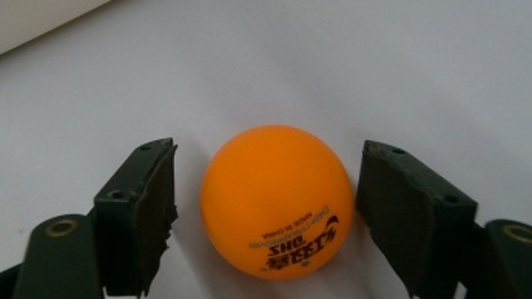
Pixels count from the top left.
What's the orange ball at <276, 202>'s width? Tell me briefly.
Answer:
Edge to edge, the orange ball at <276, 202> spans 0.04 m.
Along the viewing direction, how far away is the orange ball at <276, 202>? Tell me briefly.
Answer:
From the viewpoint of this photo, the orange ball at <276, 202> is 0.07 m away.
